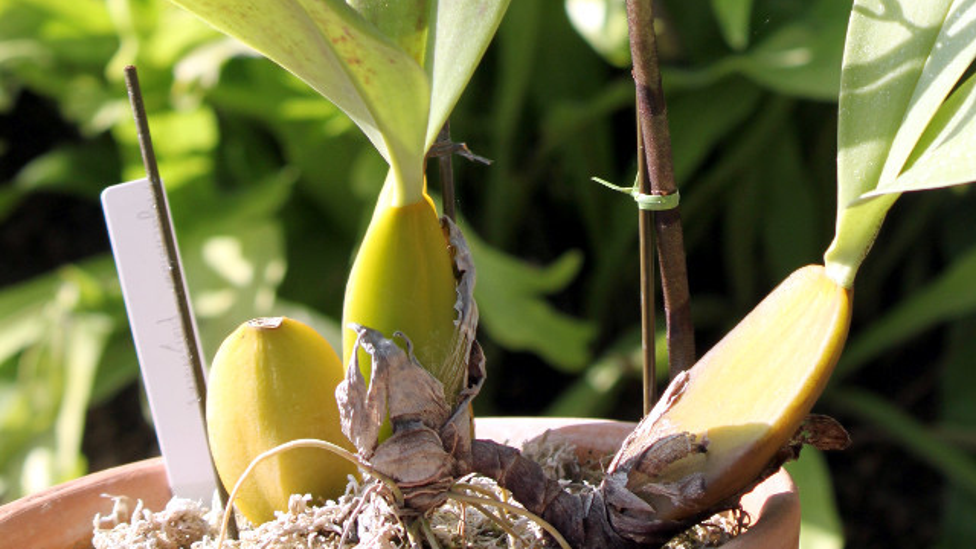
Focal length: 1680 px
the green twist tie seen at (644, 197) ↔ the dried papery sheath seen at (409, 420) distance = 7.4 cm
dist the thin black stake seen at (170, 258) to the white plastic tag seen at (160, 339) = 2.5 cm
depth to the spot at pixel (395, 89) = 32.7 cm
depth to the dried papery sheath seen at (409, 420) = 33.9 cm
the spot at pixel (395, 89) / the spot at pixel (683, 418) distance = 9.4 cm
estimated 3D distance, the spot at pixel (183, 394) to the spot at pixel (902, 14) = 19.1 cm
